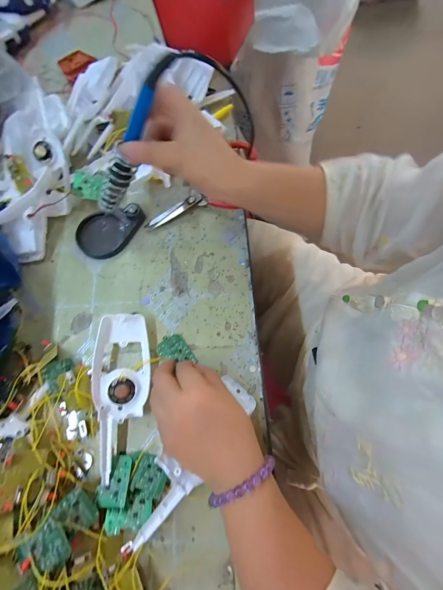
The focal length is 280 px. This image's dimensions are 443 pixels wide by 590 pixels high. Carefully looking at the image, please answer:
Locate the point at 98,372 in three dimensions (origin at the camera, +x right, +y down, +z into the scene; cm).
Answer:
(-13.5, 8.5, 30.7)

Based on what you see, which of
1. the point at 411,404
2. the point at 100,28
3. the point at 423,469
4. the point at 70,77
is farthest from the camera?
the point at 100,28

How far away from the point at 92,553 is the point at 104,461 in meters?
0.07

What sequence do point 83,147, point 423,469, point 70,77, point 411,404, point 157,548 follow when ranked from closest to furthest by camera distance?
point 423,469
point 411,404
point 157,548
point 83,147
point 70,77

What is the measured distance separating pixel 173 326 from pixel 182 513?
0.627ft

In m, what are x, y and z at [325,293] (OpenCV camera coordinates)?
(0.174, -0.003, 0.468)

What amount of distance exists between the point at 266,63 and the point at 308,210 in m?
0.52

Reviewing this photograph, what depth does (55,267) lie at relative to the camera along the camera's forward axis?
369 millimetres

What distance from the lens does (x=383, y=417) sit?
24.0cm

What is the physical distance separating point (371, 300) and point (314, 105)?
0.84 meters

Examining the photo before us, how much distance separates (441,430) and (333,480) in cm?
13.7

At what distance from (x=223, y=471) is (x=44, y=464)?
18.1 centimetres

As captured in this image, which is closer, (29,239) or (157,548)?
(157,548)

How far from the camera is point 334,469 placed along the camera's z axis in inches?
11.35

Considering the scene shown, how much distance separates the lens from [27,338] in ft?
1.11

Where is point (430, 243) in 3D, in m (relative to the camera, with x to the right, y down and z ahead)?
(0.202, -0.050, 0.270)

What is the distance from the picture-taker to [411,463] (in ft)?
0.69

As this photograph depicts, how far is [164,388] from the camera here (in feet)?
0.84

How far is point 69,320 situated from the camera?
0.35 metres

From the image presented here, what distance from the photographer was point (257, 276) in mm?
518

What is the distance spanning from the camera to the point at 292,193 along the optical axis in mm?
307

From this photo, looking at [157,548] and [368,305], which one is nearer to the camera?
[157,548]

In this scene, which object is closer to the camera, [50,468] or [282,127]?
[50,468]
